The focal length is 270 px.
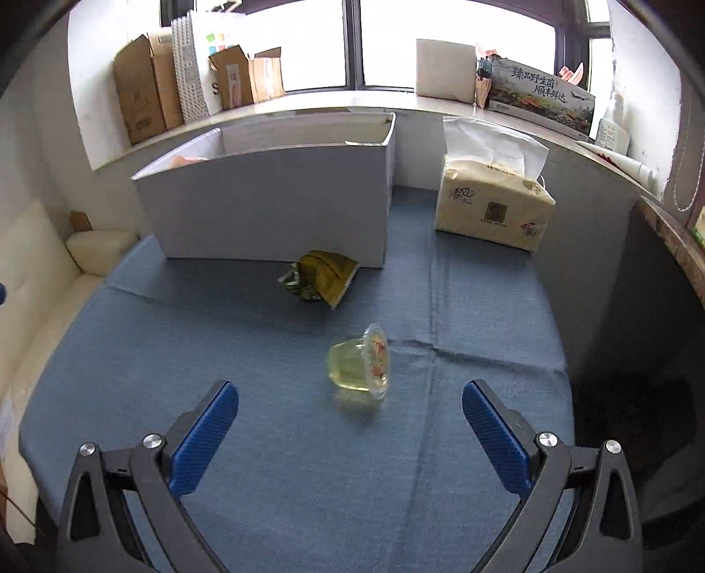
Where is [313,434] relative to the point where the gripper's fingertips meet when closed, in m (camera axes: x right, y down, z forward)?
(-0.023, 0.047, 0.030)

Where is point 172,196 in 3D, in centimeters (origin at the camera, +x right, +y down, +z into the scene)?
(-18.6, -11.5, 22.9)

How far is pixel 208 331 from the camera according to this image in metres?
0.22

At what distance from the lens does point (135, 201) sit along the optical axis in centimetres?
56.0

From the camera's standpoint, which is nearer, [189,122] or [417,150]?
[417,150]

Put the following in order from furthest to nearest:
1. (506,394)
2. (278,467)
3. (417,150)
(417,150)
(506,394)
(278,467)

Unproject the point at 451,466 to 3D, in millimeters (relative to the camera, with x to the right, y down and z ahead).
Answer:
(66, 101, 139)

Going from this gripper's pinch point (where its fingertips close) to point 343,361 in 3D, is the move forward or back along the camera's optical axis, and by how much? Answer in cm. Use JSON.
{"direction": "forward", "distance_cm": 4.1}

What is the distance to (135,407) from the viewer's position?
0.545 ft

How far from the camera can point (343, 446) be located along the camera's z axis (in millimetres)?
154

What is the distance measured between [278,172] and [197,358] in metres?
0.17

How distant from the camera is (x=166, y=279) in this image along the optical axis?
0.899 feet

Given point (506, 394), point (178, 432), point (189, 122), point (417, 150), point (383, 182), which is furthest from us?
point (189, 122)

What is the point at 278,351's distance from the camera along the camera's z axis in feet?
0.67

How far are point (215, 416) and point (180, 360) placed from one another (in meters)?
0.15

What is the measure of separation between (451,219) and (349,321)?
6.89 inches

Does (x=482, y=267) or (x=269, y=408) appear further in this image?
(x=482, y=267)

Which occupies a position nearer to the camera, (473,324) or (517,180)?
(473,324)

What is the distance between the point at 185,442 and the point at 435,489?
14.1 centimetres

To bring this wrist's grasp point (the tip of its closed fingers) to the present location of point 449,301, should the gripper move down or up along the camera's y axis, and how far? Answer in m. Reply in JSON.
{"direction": "up", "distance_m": 0.039}

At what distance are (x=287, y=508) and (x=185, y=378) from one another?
130 mm

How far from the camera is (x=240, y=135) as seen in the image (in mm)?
356

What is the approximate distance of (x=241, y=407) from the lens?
173 millimetres

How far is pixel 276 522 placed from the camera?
0.393 ft

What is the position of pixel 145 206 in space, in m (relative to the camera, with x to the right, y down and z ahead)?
(-0.241, -0.118, 0.242)

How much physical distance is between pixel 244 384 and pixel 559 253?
53.0cm

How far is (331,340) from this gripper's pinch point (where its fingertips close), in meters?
0.08
